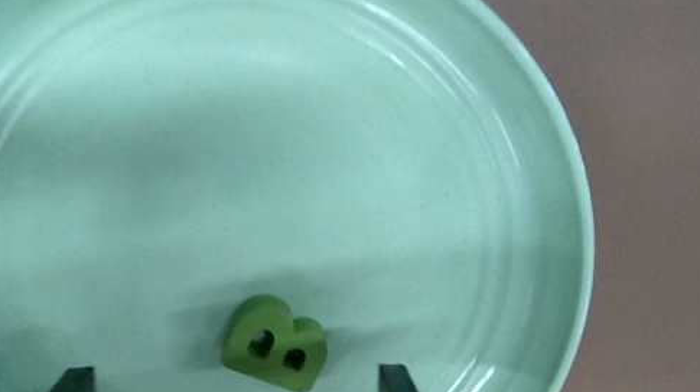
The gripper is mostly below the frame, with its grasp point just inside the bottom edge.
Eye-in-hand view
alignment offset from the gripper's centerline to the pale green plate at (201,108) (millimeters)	10 to the left and 80 up
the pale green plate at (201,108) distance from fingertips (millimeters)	81
